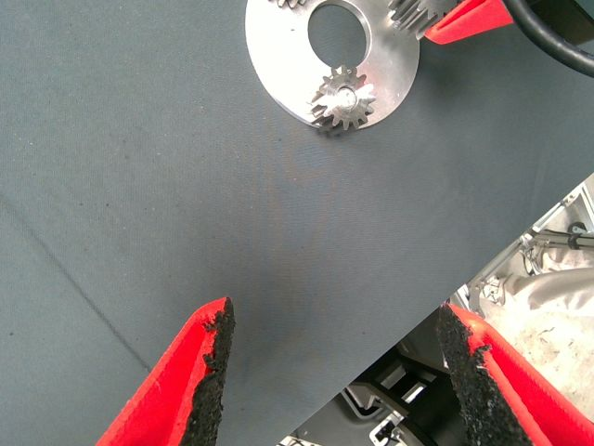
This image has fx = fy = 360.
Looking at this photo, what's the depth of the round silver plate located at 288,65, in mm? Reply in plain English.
The range from the camera to the round silver plate located at 288,65 is 251 mm.
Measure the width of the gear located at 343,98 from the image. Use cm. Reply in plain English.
In reality, the gear located at 343,98 is 4.2 cm wide.
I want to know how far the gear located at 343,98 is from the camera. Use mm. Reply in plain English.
The z-distance from the camera to the gear located at 343,98 is 245 mm.
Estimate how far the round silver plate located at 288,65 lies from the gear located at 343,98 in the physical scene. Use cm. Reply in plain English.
A straight line from the gear located at 343,98 to the round silver plate located at 288,65 would be 4.6 cm long.
